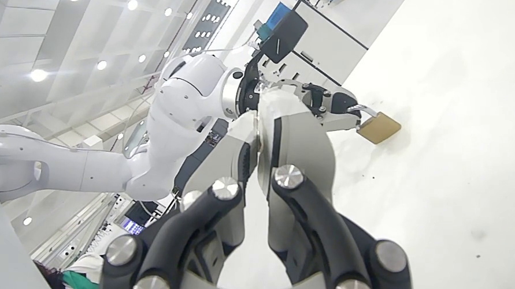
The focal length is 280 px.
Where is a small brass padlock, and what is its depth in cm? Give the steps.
Location: (378, 127)
Edge pixels: (368, 139), (390, 117)
Apparent span = sqrt((390 - 368)^2 + (139 - 117)^2) = 31 px
Actual span ≈ 4.0 cm
Distance from the camera = focal length * actual span / apparent span = 280 * 4.0 / 31 = 36.1 cm
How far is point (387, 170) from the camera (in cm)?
31.9
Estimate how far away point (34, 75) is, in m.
4.080
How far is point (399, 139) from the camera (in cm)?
33.3
